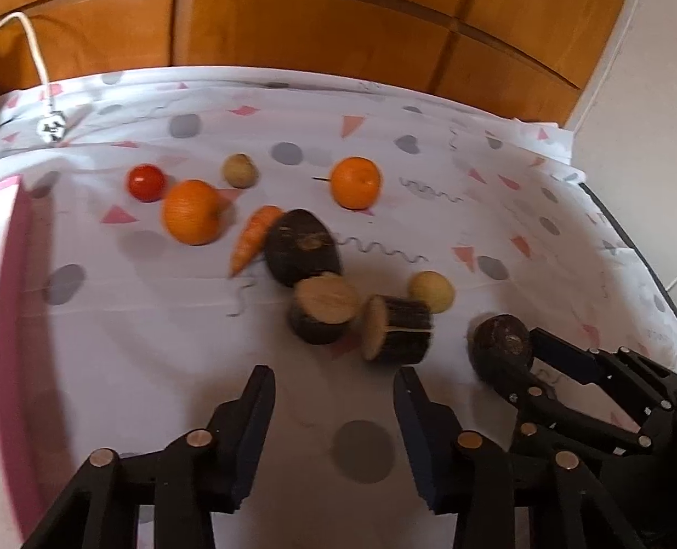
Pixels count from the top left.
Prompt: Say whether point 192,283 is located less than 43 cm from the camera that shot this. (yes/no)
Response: Yes

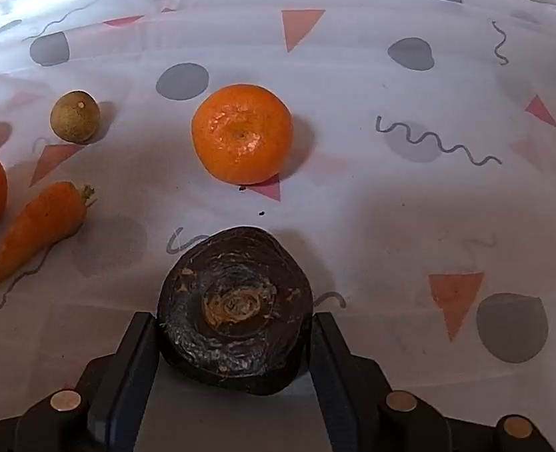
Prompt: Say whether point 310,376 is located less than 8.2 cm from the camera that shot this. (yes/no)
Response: No

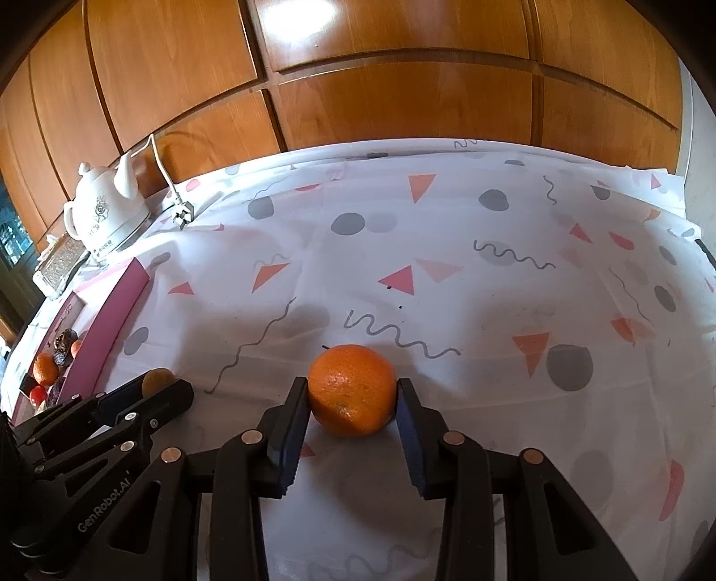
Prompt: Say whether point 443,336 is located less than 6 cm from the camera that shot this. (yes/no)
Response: No

